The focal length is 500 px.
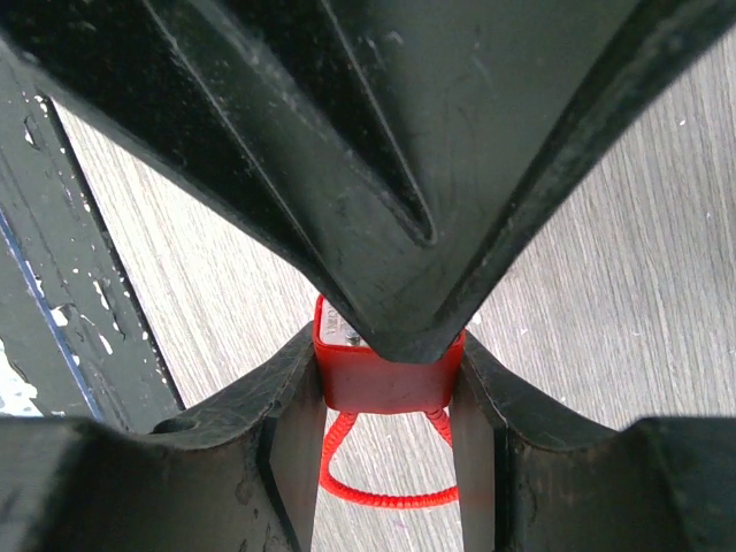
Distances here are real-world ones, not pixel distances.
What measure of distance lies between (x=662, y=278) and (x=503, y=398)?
19.0 centimetres

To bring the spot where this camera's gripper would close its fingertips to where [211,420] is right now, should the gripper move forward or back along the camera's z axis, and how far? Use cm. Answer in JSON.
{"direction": "back", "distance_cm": 7.1}

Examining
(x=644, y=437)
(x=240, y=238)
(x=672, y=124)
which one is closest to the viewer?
(x=644, y=437)

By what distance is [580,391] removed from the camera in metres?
0.259

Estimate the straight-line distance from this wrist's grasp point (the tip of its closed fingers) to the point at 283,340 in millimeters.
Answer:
152

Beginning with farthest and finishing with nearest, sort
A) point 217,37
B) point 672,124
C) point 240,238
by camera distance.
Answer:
point 240,238, point 672,124, point 217,37

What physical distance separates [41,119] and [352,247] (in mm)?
287

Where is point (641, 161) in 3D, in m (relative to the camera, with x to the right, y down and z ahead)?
(0.126, -0.053, 0.220)

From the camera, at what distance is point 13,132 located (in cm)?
29.0

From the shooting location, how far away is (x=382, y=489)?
0.307 meters

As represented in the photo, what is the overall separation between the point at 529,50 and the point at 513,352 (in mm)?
236

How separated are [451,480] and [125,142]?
0.929 ft

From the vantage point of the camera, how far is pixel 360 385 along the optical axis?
0.119 metres

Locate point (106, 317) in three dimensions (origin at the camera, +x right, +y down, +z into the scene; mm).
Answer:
(-160, 26, 315)

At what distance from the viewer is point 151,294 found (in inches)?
11.91

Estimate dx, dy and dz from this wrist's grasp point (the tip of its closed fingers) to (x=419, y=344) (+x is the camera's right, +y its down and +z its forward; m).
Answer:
(0.002, -0.005, -0.062)

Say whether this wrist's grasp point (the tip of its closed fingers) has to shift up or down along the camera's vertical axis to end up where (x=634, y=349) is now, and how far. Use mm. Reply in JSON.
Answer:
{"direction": "down", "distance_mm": 20}

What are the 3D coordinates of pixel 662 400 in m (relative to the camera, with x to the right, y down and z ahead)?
(0.155, 0.066, 0.250)

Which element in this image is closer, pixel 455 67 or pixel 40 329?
pixel 455 67

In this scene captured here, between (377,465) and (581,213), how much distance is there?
0.188m

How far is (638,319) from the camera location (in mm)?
241

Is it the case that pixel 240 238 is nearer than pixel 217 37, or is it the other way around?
pixel 217 37

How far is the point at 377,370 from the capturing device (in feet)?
0.376

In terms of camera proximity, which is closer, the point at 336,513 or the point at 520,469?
the point at 520,469

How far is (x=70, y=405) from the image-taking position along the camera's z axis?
1.111 feet

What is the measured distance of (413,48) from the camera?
0.156ft

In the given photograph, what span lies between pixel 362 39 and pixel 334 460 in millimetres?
293
